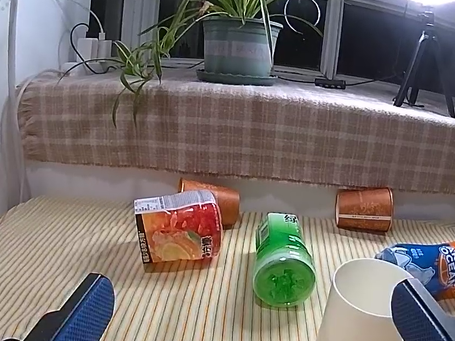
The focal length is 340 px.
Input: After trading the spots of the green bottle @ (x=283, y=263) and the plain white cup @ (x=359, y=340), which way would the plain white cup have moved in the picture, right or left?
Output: Left
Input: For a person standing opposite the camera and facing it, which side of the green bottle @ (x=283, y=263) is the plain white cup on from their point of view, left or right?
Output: Left
